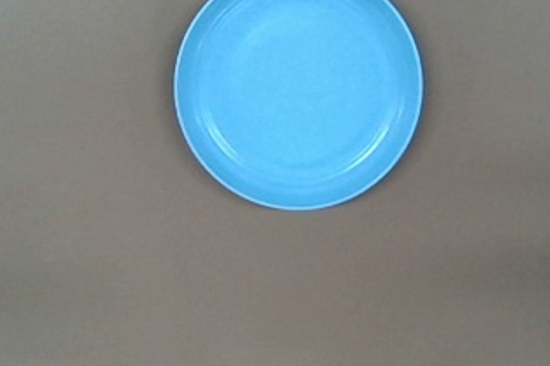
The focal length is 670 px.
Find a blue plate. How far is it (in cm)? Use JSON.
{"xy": [299, 63], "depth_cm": 55.2}
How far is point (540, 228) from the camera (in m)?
0.58
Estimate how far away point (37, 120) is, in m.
0.58
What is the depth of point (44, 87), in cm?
57.5
